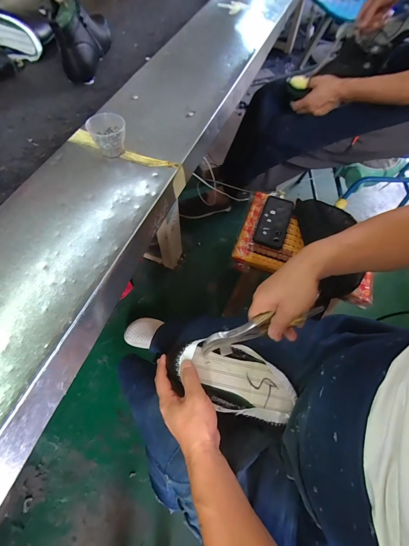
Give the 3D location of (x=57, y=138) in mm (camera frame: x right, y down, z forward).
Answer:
(-313, -285, 556)

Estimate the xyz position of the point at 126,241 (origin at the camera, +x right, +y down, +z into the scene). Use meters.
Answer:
(-0.119, -0.048, 0.400)

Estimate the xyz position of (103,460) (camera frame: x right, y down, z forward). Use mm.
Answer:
(-332, 614, 860)

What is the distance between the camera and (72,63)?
0.604 meters

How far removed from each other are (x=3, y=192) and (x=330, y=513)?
697 mm

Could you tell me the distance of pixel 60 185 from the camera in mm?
442

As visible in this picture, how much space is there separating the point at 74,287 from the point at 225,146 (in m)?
1.290

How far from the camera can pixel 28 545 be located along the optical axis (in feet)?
2.471

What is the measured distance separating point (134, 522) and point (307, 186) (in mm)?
1557

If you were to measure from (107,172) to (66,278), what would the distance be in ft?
0.691

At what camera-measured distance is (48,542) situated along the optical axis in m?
0.758

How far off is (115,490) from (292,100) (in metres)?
1.354

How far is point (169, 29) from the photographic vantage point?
2.684ft

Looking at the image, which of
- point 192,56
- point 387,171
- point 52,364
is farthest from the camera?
point 387,171

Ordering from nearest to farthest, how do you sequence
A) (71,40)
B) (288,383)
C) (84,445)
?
(288,383)
(71,40)
(84,445)

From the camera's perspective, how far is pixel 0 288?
1.187 feet

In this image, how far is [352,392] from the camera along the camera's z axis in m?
0.317

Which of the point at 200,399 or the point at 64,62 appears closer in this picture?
the point at 200,399

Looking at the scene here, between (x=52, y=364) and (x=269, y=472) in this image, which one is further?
(x=269, y=472)

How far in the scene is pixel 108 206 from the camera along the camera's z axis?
1.413ft

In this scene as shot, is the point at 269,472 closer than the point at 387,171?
Yes

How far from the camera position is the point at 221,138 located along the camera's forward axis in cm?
137.0

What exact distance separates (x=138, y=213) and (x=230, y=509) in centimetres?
40.7
